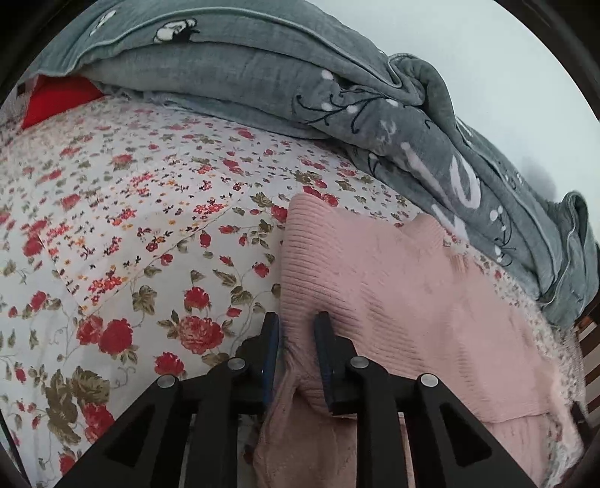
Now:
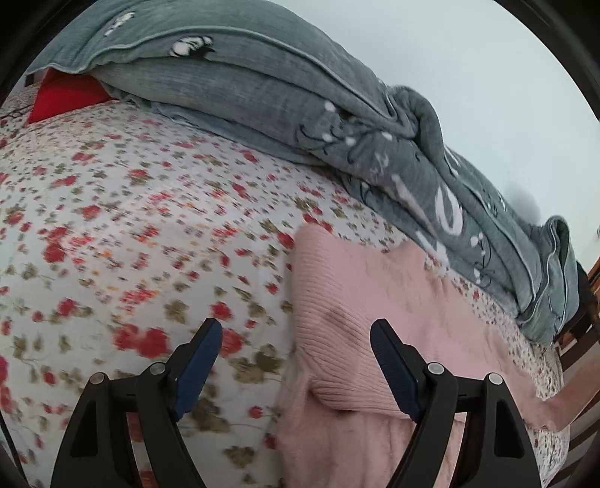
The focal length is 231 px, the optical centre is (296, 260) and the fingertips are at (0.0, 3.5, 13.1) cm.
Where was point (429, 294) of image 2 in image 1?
[450, 273]
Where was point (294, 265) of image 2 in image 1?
[283, 241]
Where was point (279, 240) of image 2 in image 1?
[273, 215]
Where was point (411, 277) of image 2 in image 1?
[429, 254]
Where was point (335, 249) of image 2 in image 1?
[333, 220]
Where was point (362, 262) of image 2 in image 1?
[372, 237]
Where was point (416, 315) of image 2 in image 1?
[437, 296]
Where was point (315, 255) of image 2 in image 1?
[306, 228]
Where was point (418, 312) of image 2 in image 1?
[438, 294]
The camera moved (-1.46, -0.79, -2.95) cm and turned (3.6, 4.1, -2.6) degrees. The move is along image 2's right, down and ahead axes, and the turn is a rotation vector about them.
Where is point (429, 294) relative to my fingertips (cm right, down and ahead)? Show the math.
Match in image 1: (450, 273)
Lens distortion: too large to triangulate
Depth by eye: about 26.1 cm
Right of the camera: about 17.2 cm
Down from the camera: about 4.3 cm
Offset = (right, down, depth) - fingertips = (17.2, 4.3, 26.1) - (0.0, 3.5, 13.1) = (17.2, 0.8, 13.0) cm
Would the fingertips close on that exact spot? no
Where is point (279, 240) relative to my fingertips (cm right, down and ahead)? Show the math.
Match in image 1: (273, 215)
Lens distortion: small
Without the rotation = (273, 215) rotated by (-3.6, -4.1, 2.6) degrees = (258, 228)
Parallax in x = 258 - 279 = -21 px
Pixels from centre = 258 - 296 = -38 px
Depth = (focal length * move right - pixels from centre * move ahead) / parallax = (231 * (-1.46) - (-38) * (-2.95)) / (-21) = (-337.26 - 112.1) / (-21) = -449.36 / (-21) = 21.4 cm
Right of the camera = (x - centre x) * depth / focal length = (279 - 296) * 21.4 / 231 = -1.6 cm
Down from the camera = (y - centre y) * depth / focal length = (240 - 260) * 21.4 / 231 = -1.9 cm
Offset = (right, down, depth) - fingertips = (-1.6, -1.9, 21.4) - (0.0, 3.5, 13.1) = (-1.6, -5.4, 8.3) cm
Would the fingertips close on that exact spot? no
